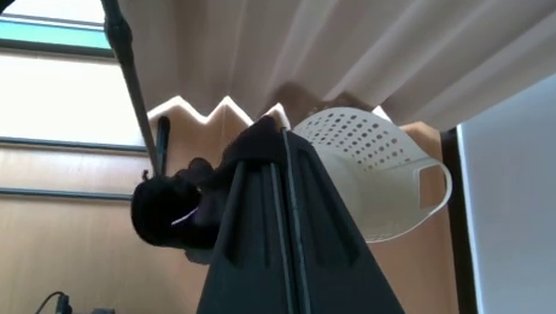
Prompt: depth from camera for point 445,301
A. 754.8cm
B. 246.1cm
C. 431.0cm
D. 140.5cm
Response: D.

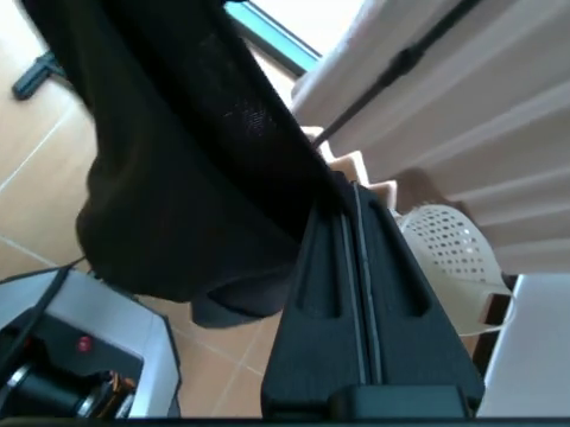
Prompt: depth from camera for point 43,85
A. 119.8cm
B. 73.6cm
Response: A.

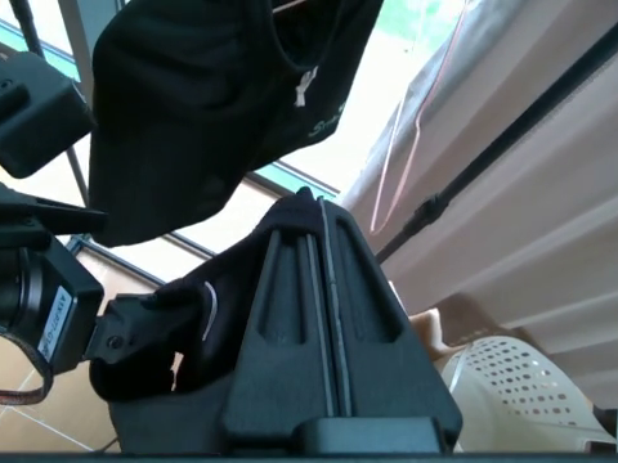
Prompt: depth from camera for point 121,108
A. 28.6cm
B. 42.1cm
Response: B.

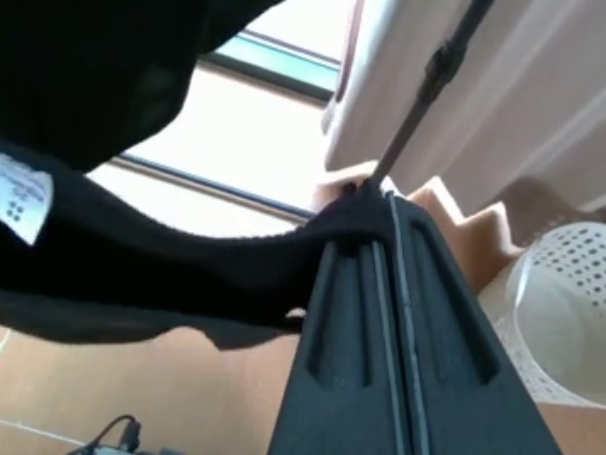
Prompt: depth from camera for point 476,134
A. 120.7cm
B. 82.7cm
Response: A.

